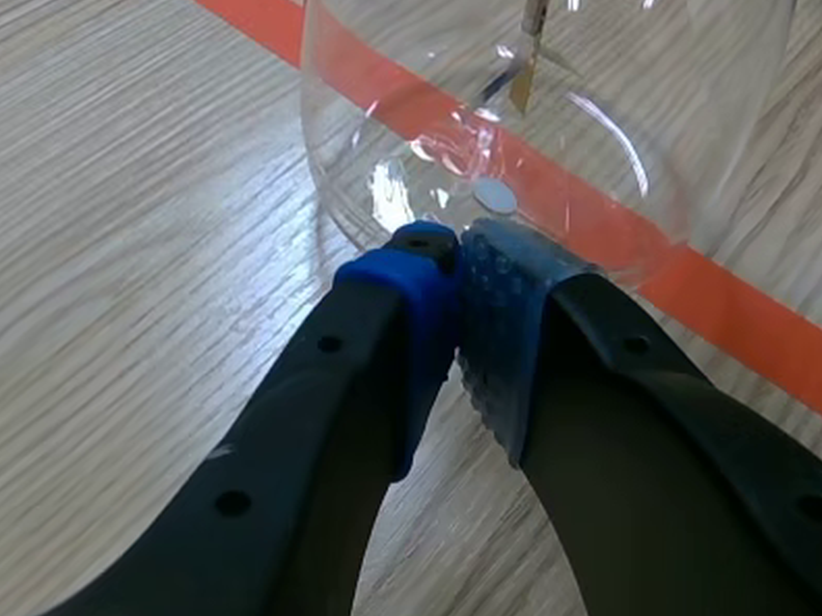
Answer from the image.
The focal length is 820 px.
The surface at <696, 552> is 0.064 meters above the table.
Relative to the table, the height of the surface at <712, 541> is 0.068 meters.
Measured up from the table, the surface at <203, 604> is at 0.081 meters.
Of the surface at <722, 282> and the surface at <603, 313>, the surface at <722, 282> is lower.
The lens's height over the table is 0.155 meters.
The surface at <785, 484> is 0.075 meters above the table.
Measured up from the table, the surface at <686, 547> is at 0.063 meters.
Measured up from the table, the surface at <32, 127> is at 0.000 meters.
